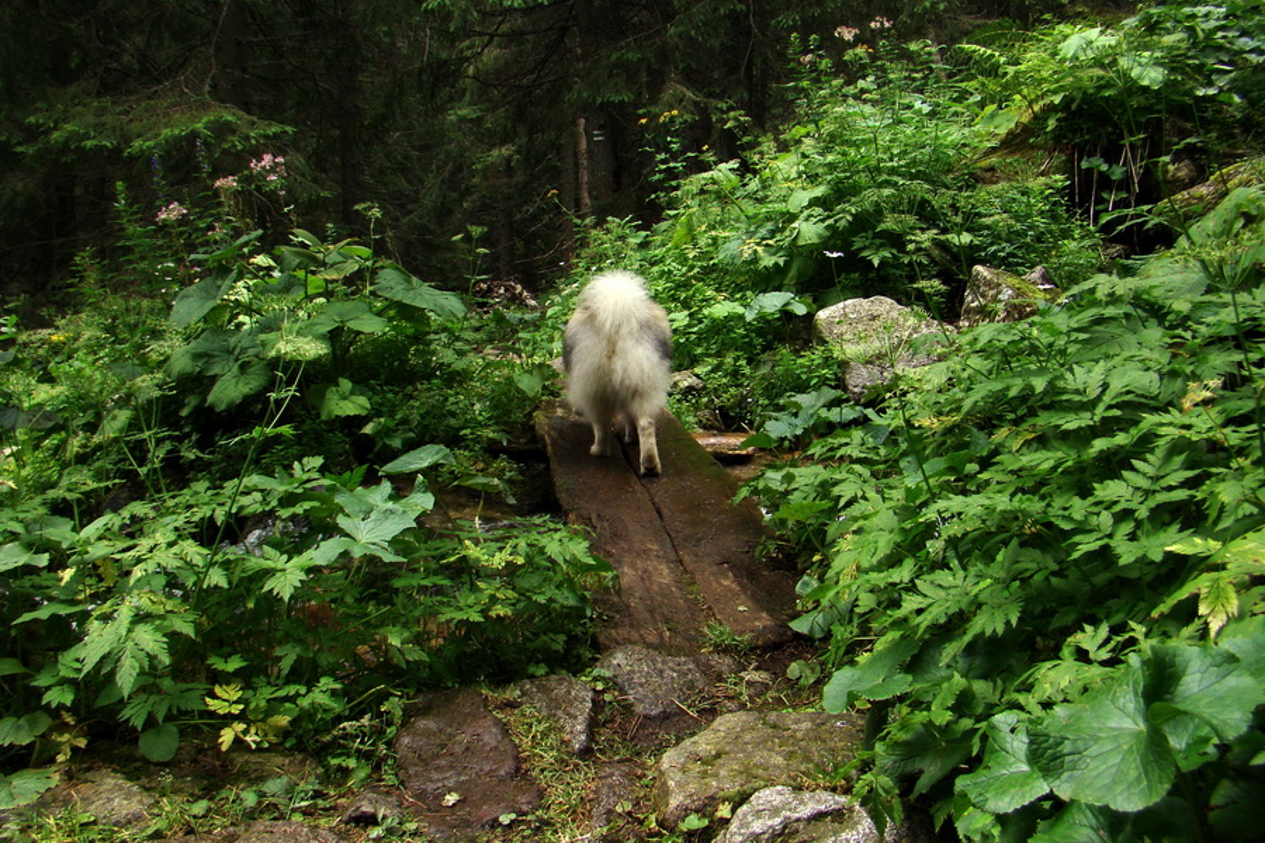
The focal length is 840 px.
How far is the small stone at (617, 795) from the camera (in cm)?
296.9
